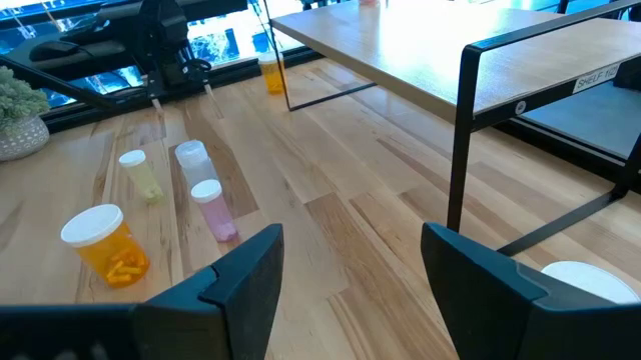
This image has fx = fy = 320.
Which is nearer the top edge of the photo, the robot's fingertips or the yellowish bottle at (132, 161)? the yellowish bottle at (132, 161)
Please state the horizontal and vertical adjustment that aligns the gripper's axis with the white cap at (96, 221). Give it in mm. left by 204 millimetres, then down by 70 millimetres
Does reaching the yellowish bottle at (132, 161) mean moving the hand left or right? left
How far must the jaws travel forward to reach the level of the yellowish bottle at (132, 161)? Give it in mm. 251 millimetres
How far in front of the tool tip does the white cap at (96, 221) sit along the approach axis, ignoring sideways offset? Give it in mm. 144 millimetres
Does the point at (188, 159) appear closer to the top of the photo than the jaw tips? yes
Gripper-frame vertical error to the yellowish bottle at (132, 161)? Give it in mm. down by 50 millimetres
